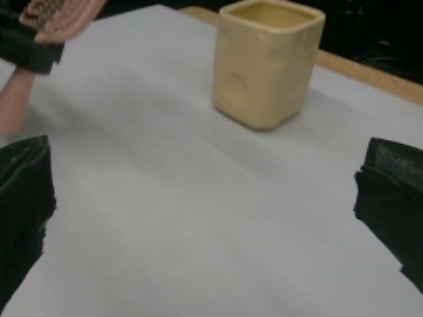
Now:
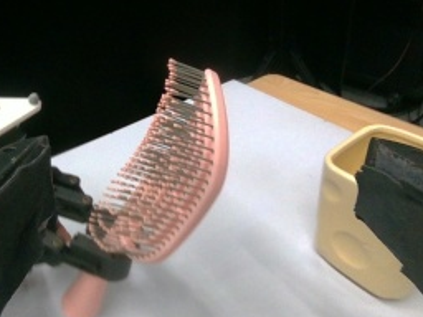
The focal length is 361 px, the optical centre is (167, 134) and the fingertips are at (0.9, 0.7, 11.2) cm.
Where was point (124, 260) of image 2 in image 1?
[49, 50]
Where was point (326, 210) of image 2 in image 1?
[220, 58]
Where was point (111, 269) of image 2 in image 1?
[37, 58]
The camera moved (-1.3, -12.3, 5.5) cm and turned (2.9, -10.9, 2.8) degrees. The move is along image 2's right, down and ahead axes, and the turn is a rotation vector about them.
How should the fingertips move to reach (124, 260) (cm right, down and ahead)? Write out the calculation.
Same point in image 1: (49, 50)
Lens distortion: small
Corrected for the turn = (49, 50) rotated by (-2.9, 10.9, -2.8) degrees = (119, 76)
Disparity in y = 76 − 260 = -184 px
Pixels from centre = 76 − 134 = -58 px
Depth = (focal length × move down − pixels from centre × move ahead) / disparity = (361 × (-12.3) − (-58) × 5.5) / (-184) = (-4440.3 − (-319)) / (-184) = -4121.3 / (-184) = 22.4 cm
Right of the camera = (x − centre x) × depth / focal length = (124 − 167) × 22.4 / 361 = -2.7 cm
Down from the camera = (y − centre y) × depth / focal length = (260 − 134) × 22.4 / 361 = 7.8 cm
From the fingertips = (right, down, depth) − fingertips = (-2.7, 7.8, 22.4) − (0.9, 0.7, 11.2) = (-3.6, 7.1, 11.2) cm
Would closing now pinch that exact spot? no
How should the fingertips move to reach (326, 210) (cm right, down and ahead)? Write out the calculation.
Same point in image 1: (220, 58)
Lens distortion: small
Corrected for the turn = (220, 58) rotated by (-2.9, 10.9, -2.8) degrees = (289, 70)
Disparity in y = 70 − 210 = -140 px
Pixels from centre = 70 − 134 = -64 px
Depth = (focal length × move down − pixels from centre × move ahead) / disparity = (361 × (-12.3) − (-64) × 5.5) / (-140) = (-4440.3 − (-352)) / (-140) = -4088.3 / (-140) = 29.2 cm
Right of the camera = (x − centre x) × depth / focal length = (326 − 167) × 29.2 / 361 = 12.9 cm
Down from the camera = (y − centre y) × depth / focal length = (210 − 134) × 29.2 / 361 = 6.1 cm
From the fingertips = (right, down, depth) − fingertips = (12.9, 6.1, 29.2) − (0.9, 0.7, 11.2) = (12.0, 5.4, 18.0) cm
Would closing now pinch that exact spot? no
